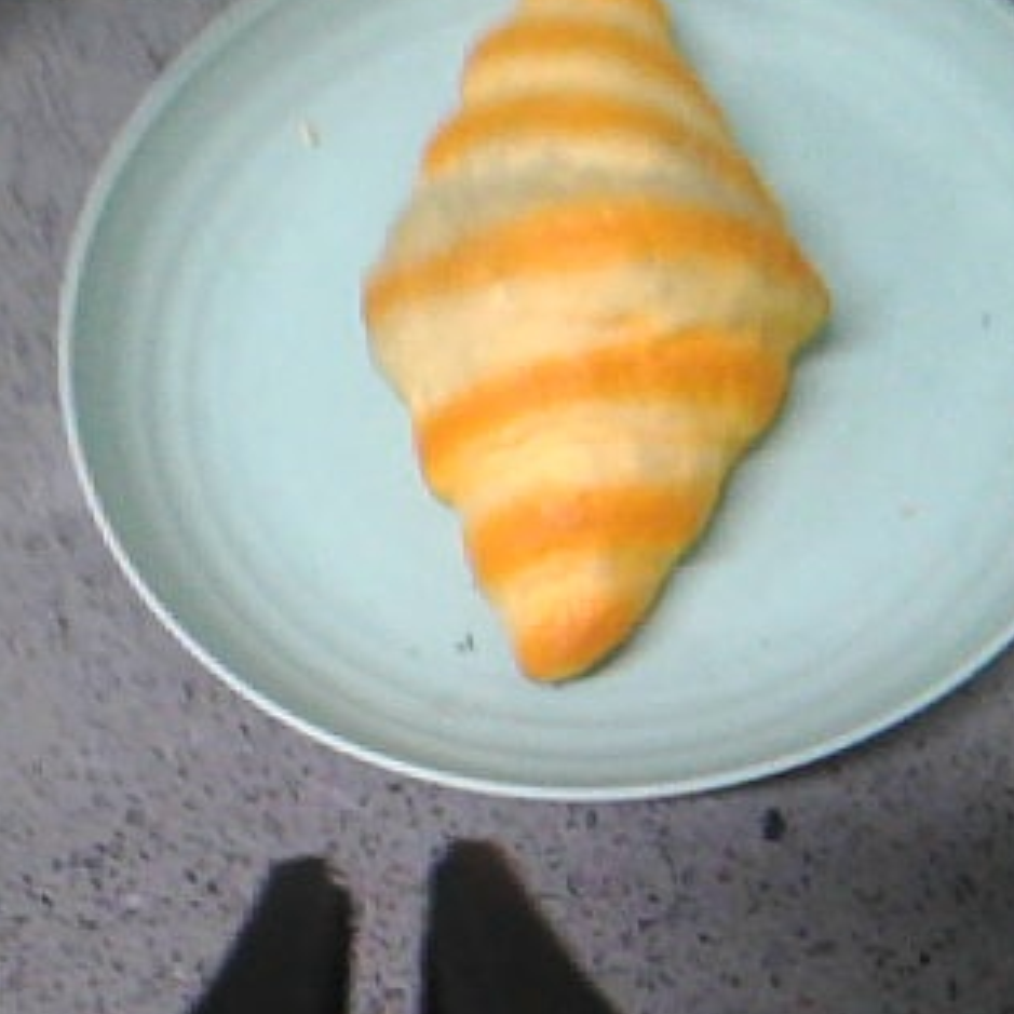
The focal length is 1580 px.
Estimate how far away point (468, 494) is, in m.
0.281
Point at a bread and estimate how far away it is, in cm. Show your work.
Pixel: (591, 289)
Endpoints: (402, 394), (776, 207)
Size in pixels = √((776 − 402)² + (394 − 207)²) = 418 px
Physical size ≈ 7.4 cm
Distance = focal length × physical size / size in pixels = 1580 × 7.4 / 418 = 28.0 cm
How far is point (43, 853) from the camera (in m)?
0.292
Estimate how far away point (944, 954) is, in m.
0.263
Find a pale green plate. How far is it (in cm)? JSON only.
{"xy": [937, 477], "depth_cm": 29.4}
